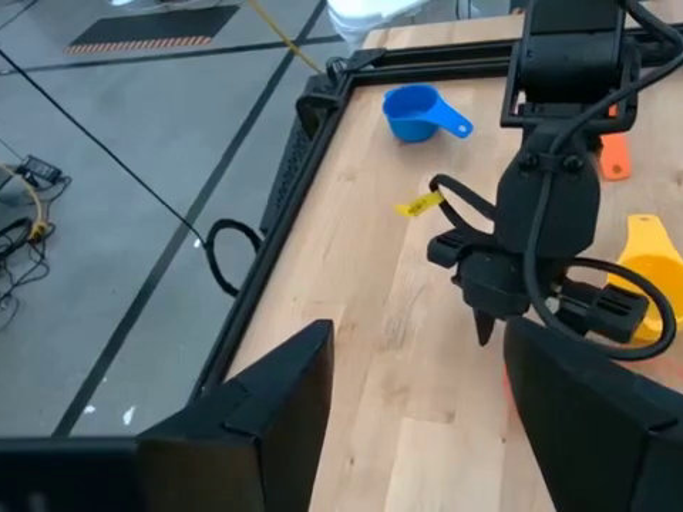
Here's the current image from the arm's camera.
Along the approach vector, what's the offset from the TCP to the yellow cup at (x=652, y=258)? about 11.2 inches
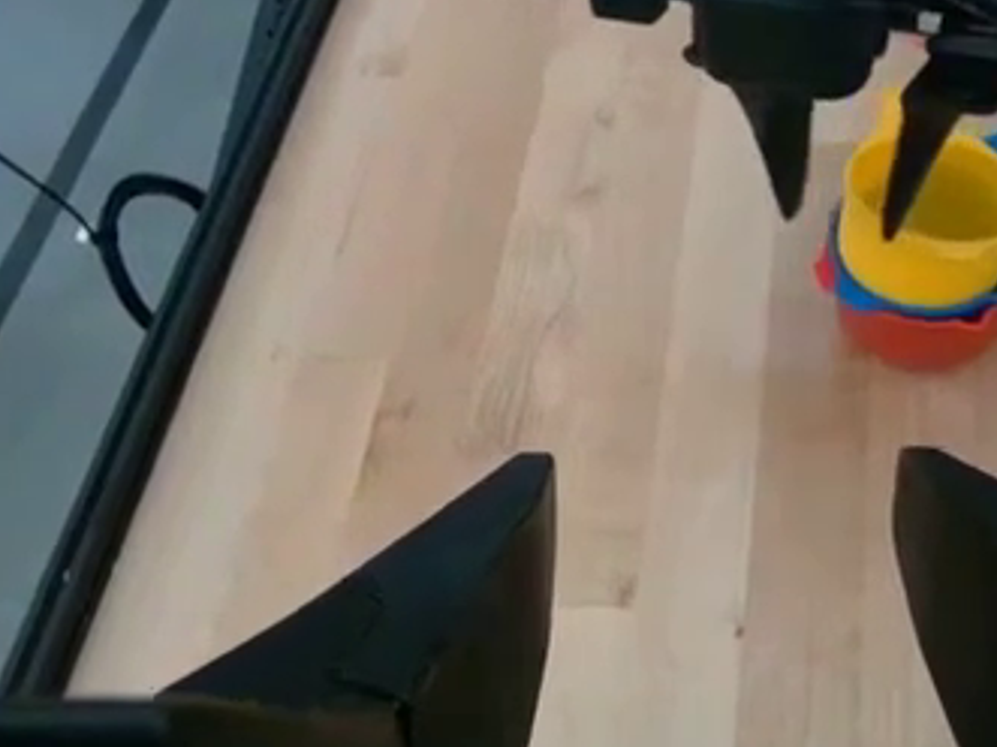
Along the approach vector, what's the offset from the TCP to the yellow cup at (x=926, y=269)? about 11.0 inches
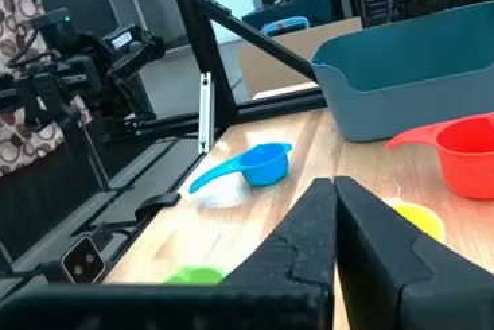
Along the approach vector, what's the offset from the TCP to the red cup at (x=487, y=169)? about 9.6 inches
